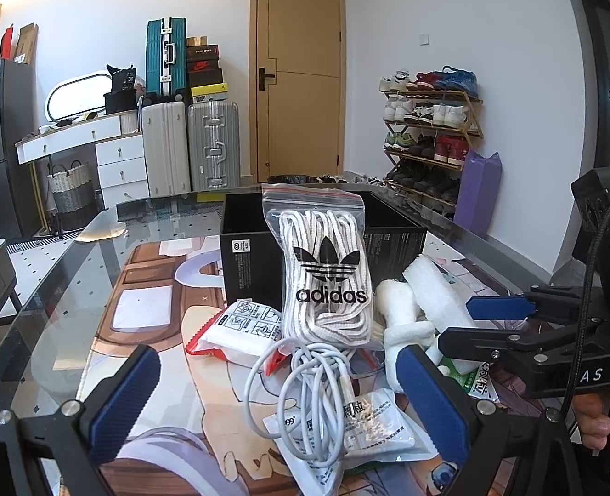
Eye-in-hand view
> Which of point 468,218 and point 190,164 is the camera farther from?
point 190,164
> Which one is more in the foreground, point 284,126 or point 435,181?
point 435,181
> Point 461,54 is how far from the camera? (Unit: cm)
127
> camera to point 319,135 distance pls
(Unit: cm)
256
> Need depth of point 433,294 from the camera. (Unit: cm)
18
> Distance of point 433,294 relative to point 190,164? (Unit: cm)
189
